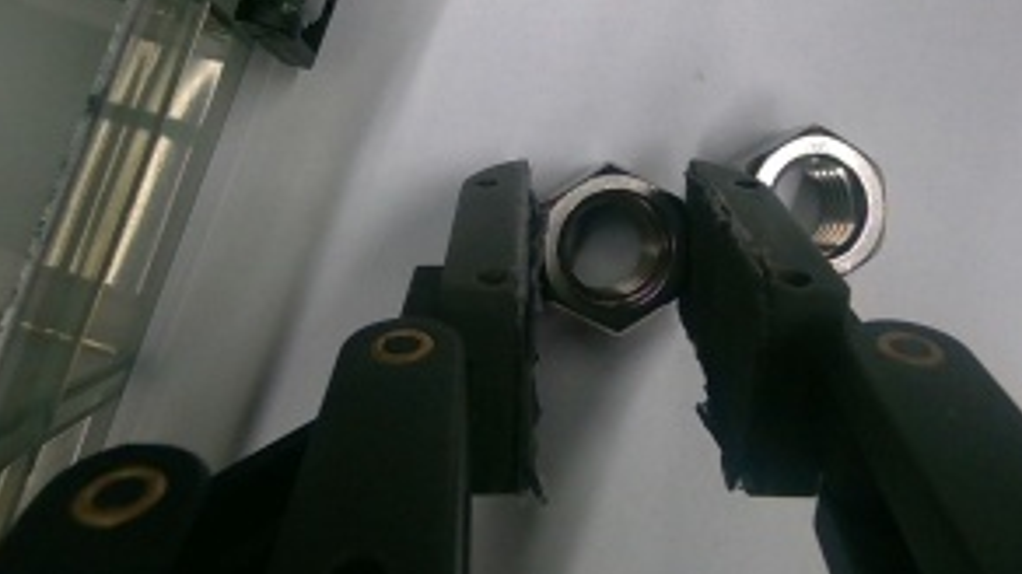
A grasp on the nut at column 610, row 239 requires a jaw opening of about 1.7 centimeters.
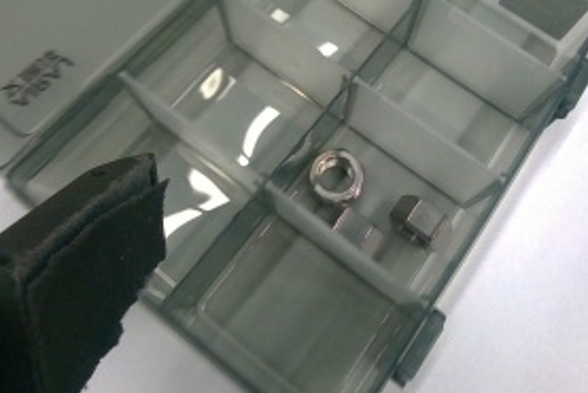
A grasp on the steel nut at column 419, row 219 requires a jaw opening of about 1.6 centimeters.
